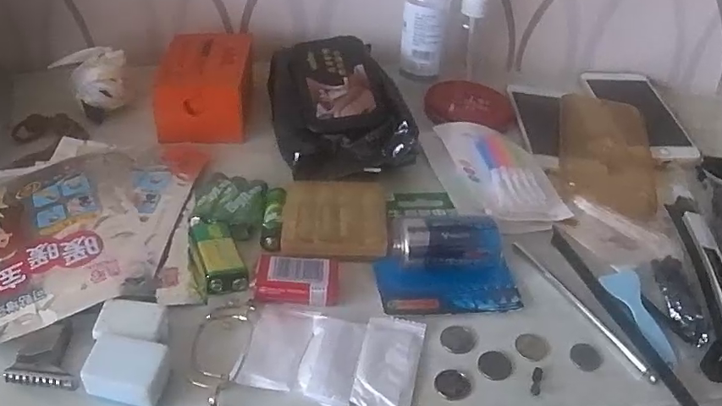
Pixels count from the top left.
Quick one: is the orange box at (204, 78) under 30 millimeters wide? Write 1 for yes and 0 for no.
0
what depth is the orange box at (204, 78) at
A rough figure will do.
439 millimeters.
